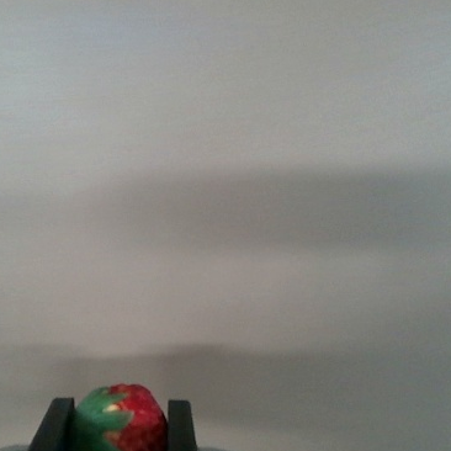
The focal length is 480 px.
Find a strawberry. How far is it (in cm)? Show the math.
Location: (117, 444)
Endpoints: (69, 438), (166, 438)
Span in pixels = 166 − 69 = 97 px
Real span ≈ 2.8 cm
Depth = focal length × real span ÷ span in pixels = 480 × 2.8 ÷ 97 = 13.9 cm
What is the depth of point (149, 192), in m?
0.183
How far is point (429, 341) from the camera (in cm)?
19.1
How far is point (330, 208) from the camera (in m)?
0.181
